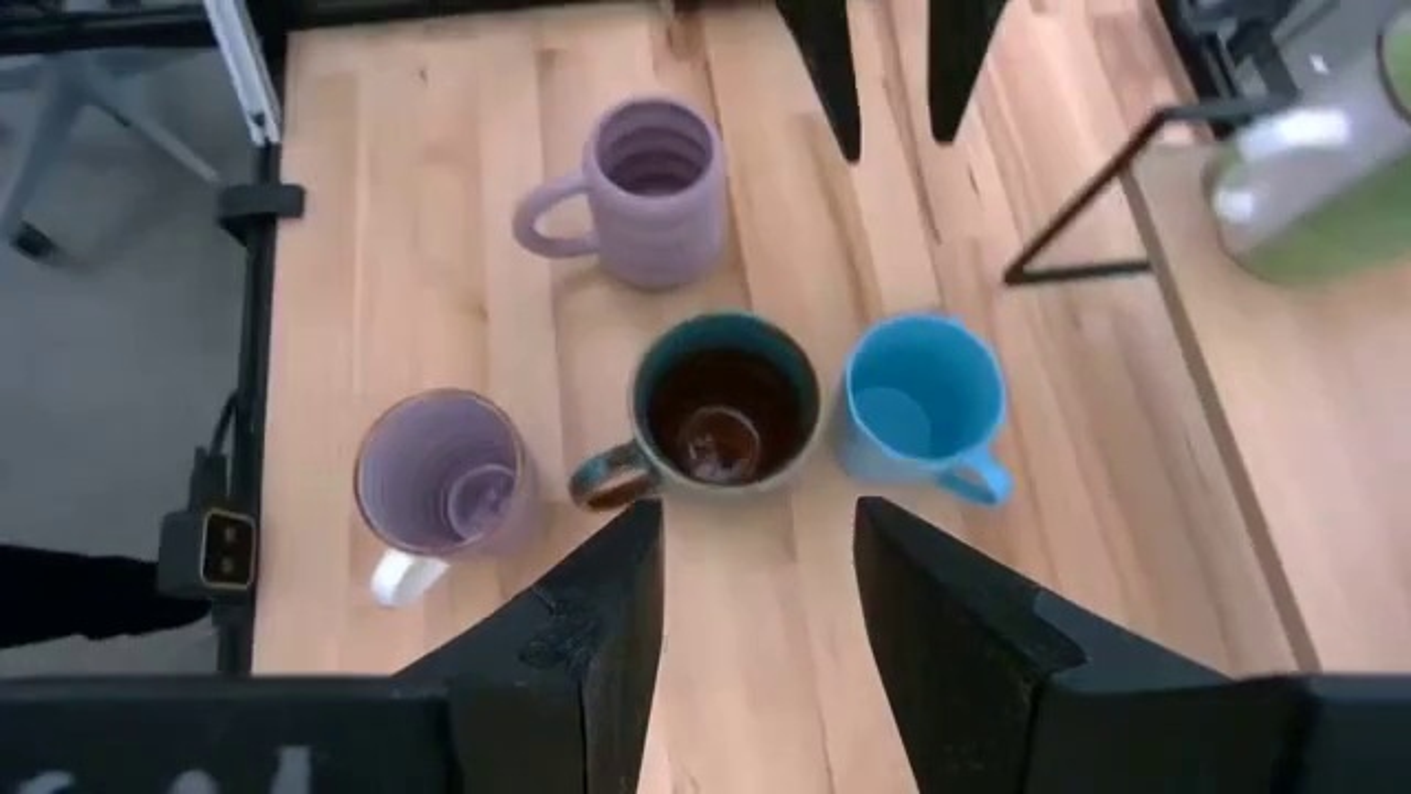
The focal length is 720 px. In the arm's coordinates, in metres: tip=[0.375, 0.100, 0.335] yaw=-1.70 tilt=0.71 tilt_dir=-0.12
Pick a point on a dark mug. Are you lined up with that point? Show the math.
Dark mug: pixel (724, 409)
Spot straight below the gripper: (720, 628)
Gap right in the picture ≈ 0.003 m
Gap up in the picture ≈ 0.134 m
Picture right, in the arm's axes = (cos(yaw), sin(yaw)) = (cos(-1.70), sin(-1.70)) = (-0.129, -0.992)
Picture up, in the arm's axes = (-sin(yaw), cos(yaw)) = (0.992, -0.129)
Move = gap right × picture right + gap up × picture up = 0.003 × (-0.129, -0.992) + 0.134 × (0.992, -0.129) = (0.133, -0.020) m
Target = tip + move = (0.375, 0.100) + (0.133, -0.020) = (0.508, 0.080) m
Length of the move = √(0.133² + (-0.020)²) = 0.134 m
Lined up (within 0.02 m)? 0.134 ≥ 0.02, so no
